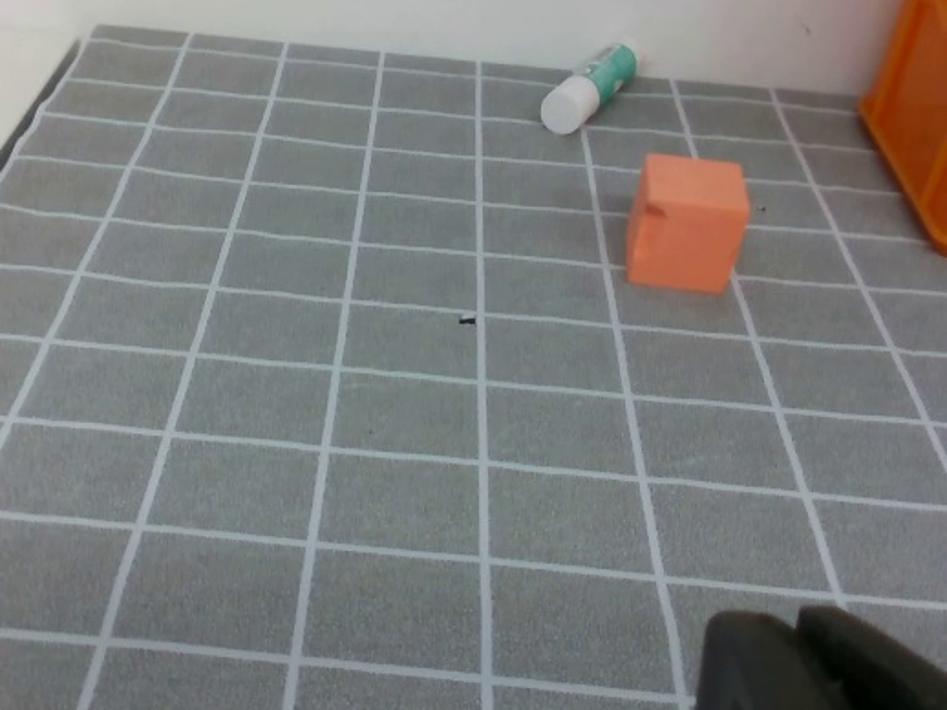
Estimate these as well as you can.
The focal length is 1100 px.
Is the orange cube @ (693, 209) more than 2.9 centimetres wide, edge to edge? Reply YES or NO. Answer: YES.
How far from the camera would you say the orange cube @ (693, 209) is? A rough figure will do. Spell it out. Answer: Forty-one centimetres.
